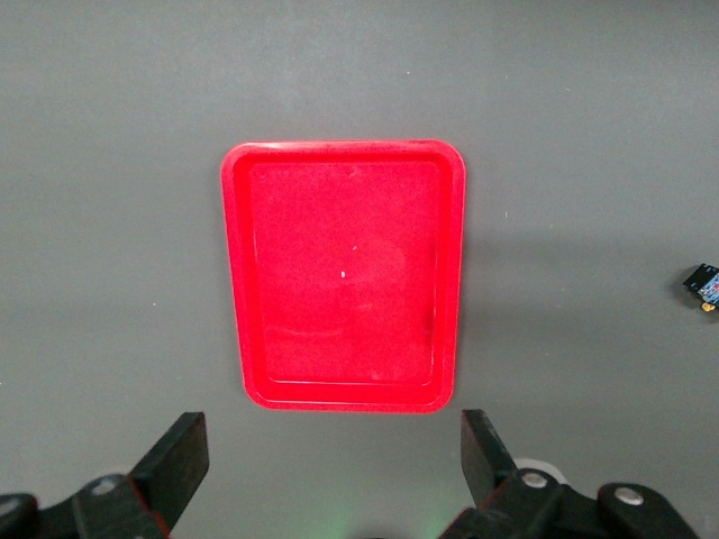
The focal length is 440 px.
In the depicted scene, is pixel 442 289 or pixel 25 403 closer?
pixel 442 289

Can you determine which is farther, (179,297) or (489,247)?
(179,297)

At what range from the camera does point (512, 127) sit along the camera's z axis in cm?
46.8

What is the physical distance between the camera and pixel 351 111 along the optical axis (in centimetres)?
47.4

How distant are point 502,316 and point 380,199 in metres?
0.207

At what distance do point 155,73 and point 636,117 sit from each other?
1.709ft

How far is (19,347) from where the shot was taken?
1.939ft

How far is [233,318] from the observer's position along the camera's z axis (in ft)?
1.830

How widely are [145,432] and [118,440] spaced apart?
0.151ft

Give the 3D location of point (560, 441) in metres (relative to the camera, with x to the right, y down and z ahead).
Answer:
(0.264, 0.225, 0.580)

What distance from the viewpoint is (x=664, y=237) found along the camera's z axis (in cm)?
49.2

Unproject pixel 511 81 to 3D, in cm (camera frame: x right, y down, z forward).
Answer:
(15.6, -20.3, 45.5)

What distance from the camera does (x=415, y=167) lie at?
1.598 ft

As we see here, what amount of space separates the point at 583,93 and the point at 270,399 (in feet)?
1.664

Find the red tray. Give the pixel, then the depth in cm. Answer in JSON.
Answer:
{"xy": [235, 282], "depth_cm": 51.9}

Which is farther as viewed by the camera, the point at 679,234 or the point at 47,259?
the point at 47,259

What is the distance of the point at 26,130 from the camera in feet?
1.651

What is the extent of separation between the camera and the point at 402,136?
47.8 centimetres
